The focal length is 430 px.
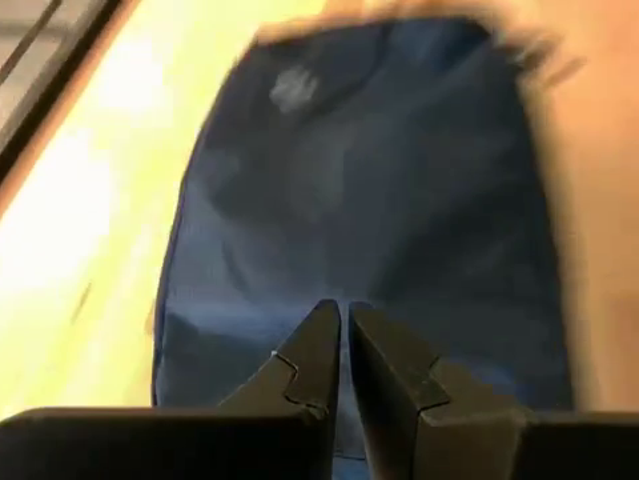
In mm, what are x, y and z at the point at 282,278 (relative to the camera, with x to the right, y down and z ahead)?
(-23, 23, 266)

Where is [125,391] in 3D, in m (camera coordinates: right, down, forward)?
(-0.145, 0.113, 0.315)

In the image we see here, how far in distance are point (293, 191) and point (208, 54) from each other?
0.289 metres

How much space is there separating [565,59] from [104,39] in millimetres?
520

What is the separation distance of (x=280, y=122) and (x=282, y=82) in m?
0.038

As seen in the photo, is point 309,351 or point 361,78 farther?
point 361,78

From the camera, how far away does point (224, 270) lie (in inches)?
10.93

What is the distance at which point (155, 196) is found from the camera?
0.400 m

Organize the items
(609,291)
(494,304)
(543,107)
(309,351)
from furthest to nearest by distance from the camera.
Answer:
(543,107) > (609,291) > (494,304) > (309,351)

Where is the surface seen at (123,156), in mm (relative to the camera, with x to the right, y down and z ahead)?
(-200, -85, 431)

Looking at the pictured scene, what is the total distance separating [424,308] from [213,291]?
5.10 inches

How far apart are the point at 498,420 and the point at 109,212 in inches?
16.52

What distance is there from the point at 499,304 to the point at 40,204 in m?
0.424

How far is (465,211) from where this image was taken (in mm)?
259

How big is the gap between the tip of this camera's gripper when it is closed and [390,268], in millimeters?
145

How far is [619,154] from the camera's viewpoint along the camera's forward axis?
0.340 meters

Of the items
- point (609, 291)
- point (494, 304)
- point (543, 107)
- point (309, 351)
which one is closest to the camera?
point (309, 351)

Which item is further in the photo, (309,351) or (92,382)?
(92,382)

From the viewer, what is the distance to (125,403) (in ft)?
1.020

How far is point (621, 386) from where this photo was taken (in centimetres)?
26.7

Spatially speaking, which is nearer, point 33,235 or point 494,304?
point 494,304

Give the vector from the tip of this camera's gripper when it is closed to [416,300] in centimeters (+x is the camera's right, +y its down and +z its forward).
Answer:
(4.8, 1.4, 13.4)

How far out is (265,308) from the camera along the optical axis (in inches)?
10.30

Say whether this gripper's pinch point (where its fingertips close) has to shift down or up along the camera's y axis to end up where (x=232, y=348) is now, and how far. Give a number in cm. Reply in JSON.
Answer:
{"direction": "down", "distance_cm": 4.6}

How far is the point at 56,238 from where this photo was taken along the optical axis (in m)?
0.395

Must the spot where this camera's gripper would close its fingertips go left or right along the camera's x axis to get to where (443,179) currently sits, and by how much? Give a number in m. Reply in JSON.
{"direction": "right", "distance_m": 0.070}

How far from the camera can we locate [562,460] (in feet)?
0.117
